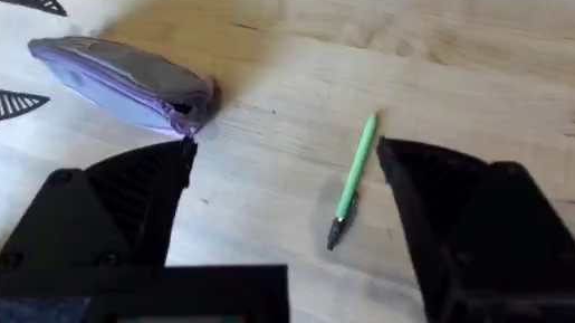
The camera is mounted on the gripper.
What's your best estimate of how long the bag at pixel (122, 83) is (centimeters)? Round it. 21
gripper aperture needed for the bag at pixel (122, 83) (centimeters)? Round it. 8
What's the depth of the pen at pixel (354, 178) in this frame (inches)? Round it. 17
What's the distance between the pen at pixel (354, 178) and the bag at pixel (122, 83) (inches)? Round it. 10
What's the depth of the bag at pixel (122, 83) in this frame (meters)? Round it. 0.41
